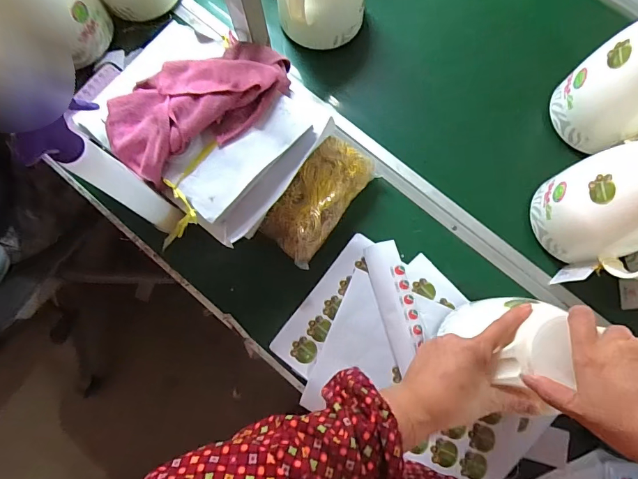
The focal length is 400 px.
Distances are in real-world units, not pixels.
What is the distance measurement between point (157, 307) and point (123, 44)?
2.297ft

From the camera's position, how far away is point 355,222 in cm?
63.3

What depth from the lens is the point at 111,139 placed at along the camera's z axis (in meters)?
0.526

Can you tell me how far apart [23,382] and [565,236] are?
1150 millimetres

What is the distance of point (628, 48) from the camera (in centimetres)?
50.2

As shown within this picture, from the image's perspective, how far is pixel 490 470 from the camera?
529 mm

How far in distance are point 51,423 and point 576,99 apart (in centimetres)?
134.4

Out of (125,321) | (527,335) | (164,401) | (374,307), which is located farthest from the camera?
(164,401)

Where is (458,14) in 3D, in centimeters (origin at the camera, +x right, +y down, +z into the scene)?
(27.9, -44.8, 78.3)

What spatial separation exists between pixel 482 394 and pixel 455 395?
30mm

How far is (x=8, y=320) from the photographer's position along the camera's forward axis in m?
0.658

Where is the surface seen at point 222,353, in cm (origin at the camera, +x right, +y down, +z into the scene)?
(-31.3, 37.4, 132.9)

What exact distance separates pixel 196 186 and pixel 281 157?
0.110m

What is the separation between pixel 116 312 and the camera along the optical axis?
3.302ft

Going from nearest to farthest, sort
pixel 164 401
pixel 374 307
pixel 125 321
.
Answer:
1. pixel 374 307
2. pixel 125 321
3. pixel 164 401

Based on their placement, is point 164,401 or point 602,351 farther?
point 164,401

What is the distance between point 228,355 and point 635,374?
1211 millimetres

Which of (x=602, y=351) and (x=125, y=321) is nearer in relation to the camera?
(x=602, y=351)

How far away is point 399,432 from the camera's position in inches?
13.44

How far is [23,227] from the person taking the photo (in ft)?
2.213

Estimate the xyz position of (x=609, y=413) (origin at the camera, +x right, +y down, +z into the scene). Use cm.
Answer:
(22.5, 13.4, 29.8)

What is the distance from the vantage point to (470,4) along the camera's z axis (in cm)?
78.3

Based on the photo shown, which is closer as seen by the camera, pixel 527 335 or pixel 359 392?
pixel 359 392
